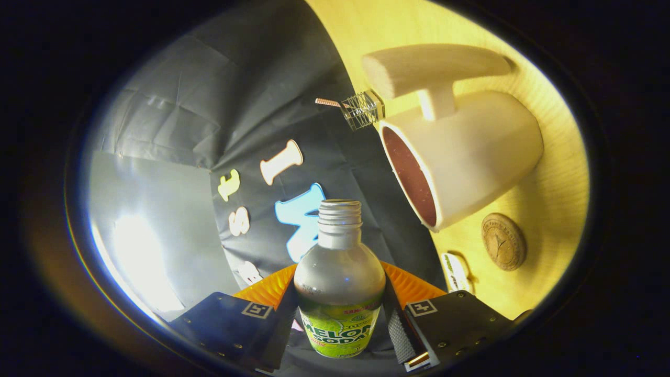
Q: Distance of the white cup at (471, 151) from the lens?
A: 5.1 centimetres
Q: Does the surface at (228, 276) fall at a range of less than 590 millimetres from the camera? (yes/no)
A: No
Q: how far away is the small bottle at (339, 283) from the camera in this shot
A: 8.6 centimetres
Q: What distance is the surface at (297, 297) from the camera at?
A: 10.1 centimetres
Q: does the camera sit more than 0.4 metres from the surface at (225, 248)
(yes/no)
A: Yes
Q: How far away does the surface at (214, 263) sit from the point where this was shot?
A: 104.6 centimetres
